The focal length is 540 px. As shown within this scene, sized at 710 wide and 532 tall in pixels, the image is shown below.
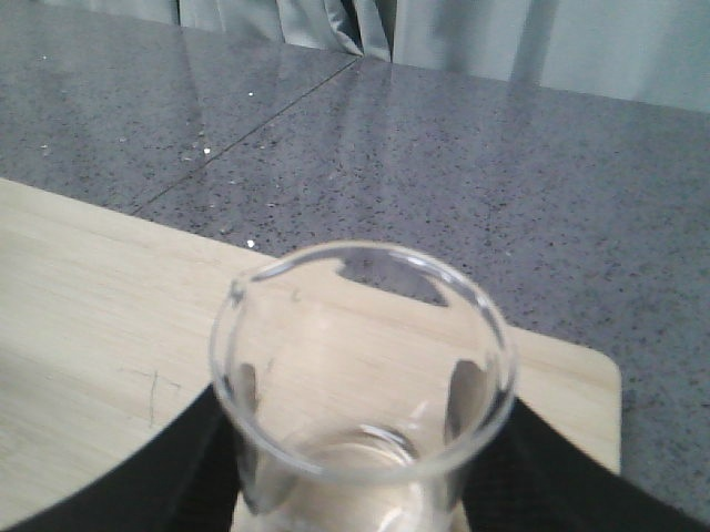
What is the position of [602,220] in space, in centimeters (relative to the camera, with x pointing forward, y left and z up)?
(27.9, -12.4, 1.8)

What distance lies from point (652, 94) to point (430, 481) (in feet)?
1.445

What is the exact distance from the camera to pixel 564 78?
1.526 feet

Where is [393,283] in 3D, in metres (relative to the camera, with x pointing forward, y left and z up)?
(0.104, -0.006, -0.006)

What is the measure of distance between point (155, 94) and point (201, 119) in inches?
2.18

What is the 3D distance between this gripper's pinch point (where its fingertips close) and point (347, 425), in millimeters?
13

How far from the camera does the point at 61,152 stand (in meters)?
0.311

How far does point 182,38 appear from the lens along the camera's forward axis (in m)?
0.514

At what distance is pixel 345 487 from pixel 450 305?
37 millimetres

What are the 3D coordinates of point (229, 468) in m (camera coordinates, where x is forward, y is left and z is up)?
(0.093, 0.022, -0.036)

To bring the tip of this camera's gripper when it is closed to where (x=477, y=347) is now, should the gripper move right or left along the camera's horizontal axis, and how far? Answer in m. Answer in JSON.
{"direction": "right", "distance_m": 0.020}

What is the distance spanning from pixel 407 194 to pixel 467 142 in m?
0.085

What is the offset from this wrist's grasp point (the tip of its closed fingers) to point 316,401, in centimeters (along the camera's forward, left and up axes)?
(0.8, 1.1, -0.2)

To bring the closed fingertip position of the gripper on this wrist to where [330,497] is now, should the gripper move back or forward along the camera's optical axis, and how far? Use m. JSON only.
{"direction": "back", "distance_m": 0.038}

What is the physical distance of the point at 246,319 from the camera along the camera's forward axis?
0.319 feet

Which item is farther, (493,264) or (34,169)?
(34,169)

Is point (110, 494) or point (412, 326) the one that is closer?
point (110, 494)

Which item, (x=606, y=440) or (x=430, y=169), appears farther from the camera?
(x=430, y=169)

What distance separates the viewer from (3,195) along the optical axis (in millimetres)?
237

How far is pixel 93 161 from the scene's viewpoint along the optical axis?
304mm

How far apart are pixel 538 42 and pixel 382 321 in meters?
0.426

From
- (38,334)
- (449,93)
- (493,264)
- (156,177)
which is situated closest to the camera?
(38,334)

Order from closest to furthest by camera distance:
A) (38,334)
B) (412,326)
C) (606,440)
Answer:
(412,326) → (606,440) → (38,334)

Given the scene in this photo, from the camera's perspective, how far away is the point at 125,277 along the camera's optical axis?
196 mm

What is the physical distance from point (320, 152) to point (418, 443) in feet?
0.759

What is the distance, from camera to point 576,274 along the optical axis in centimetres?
24.0

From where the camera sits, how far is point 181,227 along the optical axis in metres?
0.256
